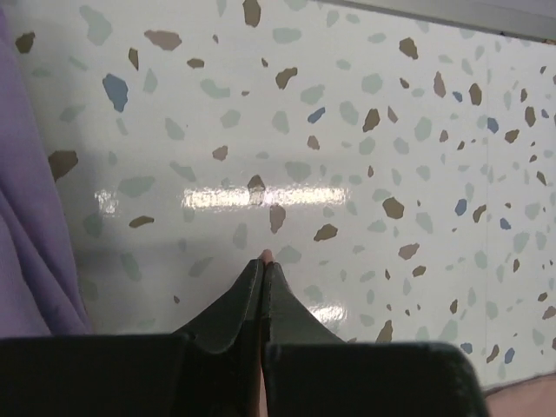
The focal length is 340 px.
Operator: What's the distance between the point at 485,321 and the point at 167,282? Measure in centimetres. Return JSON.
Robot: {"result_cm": 28.0}
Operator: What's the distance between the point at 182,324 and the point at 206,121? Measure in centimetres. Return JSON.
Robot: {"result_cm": 13.1}
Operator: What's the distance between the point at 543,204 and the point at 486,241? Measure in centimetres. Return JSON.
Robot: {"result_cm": 8.3}
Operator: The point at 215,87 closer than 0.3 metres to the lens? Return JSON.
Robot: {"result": true}
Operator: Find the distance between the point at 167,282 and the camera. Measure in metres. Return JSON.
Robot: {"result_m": 0.211}
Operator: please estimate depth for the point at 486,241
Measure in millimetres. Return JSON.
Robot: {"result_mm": 303}
